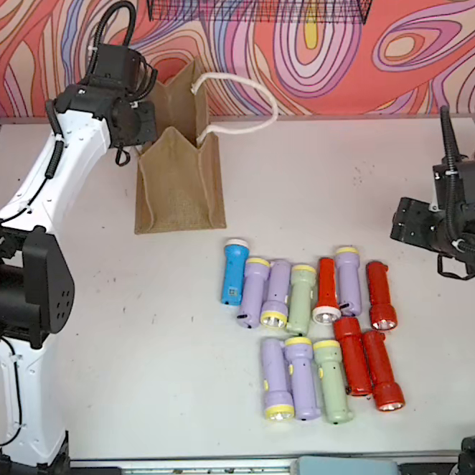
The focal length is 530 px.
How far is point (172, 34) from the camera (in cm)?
109.9
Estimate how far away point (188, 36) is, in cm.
110.2
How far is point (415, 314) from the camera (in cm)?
91.7
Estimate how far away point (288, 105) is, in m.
1.253
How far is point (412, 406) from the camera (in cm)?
83.1
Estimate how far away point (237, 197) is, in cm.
108.1
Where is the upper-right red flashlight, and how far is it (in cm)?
(384, 318), 89.1 cm
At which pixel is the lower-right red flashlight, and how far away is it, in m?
(388, 393), 0.817 m
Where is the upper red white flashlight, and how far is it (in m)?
(326, 311), 0.897 m
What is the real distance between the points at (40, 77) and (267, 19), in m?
0.515
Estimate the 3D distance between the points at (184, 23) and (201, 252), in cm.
46.6
